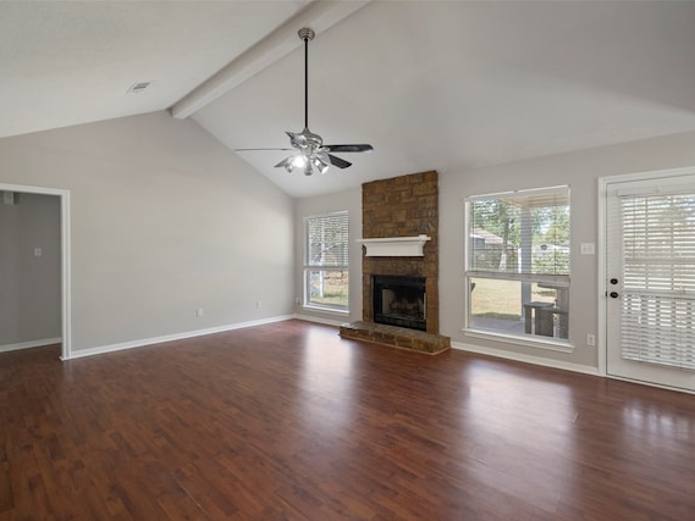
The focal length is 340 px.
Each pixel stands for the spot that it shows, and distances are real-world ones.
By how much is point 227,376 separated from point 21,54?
10.3 ft

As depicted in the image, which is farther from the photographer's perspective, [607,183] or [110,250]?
[110,250]

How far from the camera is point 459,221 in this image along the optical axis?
4.78m

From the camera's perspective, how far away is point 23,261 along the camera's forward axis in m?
4.82

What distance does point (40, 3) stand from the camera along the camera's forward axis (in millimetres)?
1805

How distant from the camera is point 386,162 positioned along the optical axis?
16.6 ft

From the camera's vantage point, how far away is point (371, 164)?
5.19 metres

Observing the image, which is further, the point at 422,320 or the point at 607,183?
the point at 422,320

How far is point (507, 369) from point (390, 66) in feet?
11.6

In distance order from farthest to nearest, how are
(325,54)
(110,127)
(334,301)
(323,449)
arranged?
(334,301) → (110,127) → (325,54) → (323,449)

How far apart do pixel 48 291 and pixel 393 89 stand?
5.54 meters

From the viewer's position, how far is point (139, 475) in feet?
6.84

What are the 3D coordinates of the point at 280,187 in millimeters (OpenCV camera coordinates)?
(-1327, -1450, 6800)

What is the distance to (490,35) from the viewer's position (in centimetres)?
284

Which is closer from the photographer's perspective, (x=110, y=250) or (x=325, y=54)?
(x=325, y=54)

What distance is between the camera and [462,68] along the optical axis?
10.6ft

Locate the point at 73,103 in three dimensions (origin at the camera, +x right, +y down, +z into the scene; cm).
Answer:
(-279, -161, 352)

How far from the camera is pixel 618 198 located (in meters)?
3.59

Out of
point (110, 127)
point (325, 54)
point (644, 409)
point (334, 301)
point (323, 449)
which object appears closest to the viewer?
point (323, 449)

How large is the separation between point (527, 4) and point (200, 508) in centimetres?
389

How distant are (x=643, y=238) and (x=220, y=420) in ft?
14.3

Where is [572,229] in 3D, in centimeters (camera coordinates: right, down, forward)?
(255, -35, 389)

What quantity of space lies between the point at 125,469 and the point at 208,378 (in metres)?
1.58
